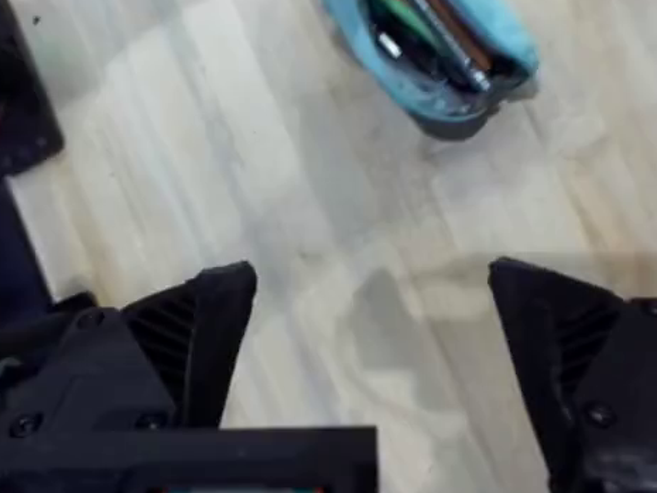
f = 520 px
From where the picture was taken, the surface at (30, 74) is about 19.2in away.
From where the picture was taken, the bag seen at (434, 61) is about 14.6in away.
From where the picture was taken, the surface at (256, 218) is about 17.5in away.
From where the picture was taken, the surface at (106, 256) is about 19.1in away.
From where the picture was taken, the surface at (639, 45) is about 14.2in away.
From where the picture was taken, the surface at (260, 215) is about 17.5in away.
